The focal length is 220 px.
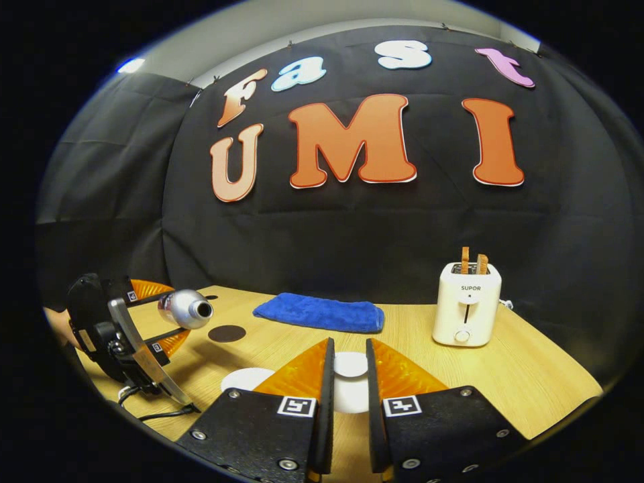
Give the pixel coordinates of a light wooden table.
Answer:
(520, 376)

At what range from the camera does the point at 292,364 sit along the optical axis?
109mm

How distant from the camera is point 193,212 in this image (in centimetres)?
90.3

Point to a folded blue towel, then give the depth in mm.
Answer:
[319, 312], 542 mm

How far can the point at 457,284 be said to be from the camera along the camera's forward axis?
0.305 metres

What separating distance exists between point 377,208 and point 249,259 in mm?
507

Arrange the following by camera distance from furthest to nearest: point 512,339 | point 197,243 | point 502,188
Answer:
point 197,243
point 502,188
point 512,339

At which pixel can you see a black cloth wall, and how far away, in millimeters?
[346,227], 600 millimeters

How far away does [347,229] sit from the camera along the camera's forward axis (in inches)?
23.62

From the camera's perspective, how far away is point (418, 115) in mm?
439

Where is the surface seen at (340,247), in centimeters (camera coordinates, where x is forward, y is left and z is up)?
(61.9, -5.3, -1.9)

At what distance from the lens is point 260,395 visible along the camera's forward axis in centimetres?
6.8

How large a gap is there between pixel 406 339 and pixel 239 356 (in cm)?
35.1

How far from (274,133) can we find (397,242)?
59.2cm

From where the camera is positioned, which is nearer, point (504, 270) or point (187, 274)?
point (504, 270)

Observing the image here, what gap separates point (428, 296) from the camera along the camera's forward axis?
0.538m

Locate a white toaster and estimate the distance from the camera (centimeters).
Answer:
(466,312), 28.8 centimeters

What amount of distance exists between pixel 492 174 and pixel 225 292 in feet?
3.274

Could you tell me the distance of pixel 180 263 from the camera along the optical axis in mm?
989

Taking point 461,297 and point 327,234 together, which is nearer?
point 461,297

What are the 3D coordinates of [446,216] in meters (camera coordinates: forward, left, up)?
(0.470, -0.308, 0.074)
